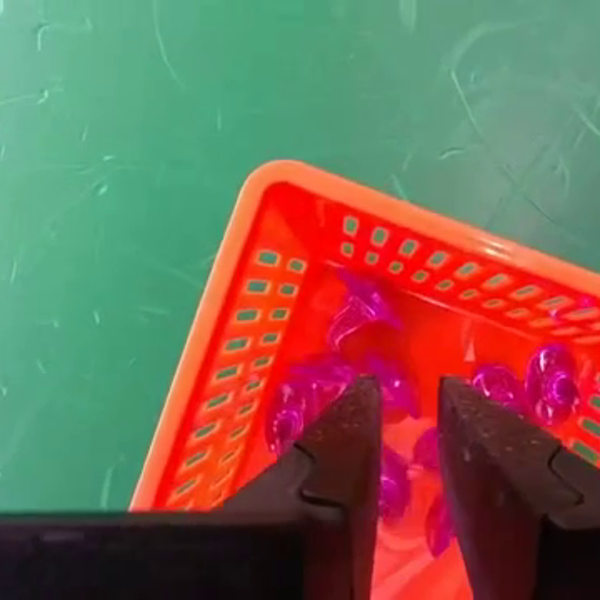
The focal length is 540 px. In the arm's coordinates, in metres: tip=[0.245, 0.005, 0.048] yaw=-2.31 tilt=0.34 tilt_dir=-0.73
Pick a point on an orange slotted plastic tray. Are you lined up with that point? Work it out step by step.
Orange slotted plastic tray: at (260, 274)
Going straight down, the gripper lands at: (396, 367)
Offset right in the picture ≈ -0.032 m
Offset up in the picture ≈ 0.025 m
Picture right, in the arm's axes = (cos(yaw), sin(yaw)) = (cos(-2.31), sin(-2.31)) = (-0.674, -0.739)
Picture up, in the arm's axes = (-sin(yaw), cos(yaw)) = (0.739, -0.674)
Move = offset right × picture right + offset up × picture up = -0.032 × (-0.674, -0.739) + 0.025 × (0.739, -0.674) = (0.040, 0.007) m
Goal = tip + move = (0.245, 0.005) + (0.040, 0.007) = (0.285, 0.012) m
Length of the move = √(0.040² + 0.007²) = 0.041 m
Lined up (within 0.02 m)? 0.041 ≥ 0.02, so no
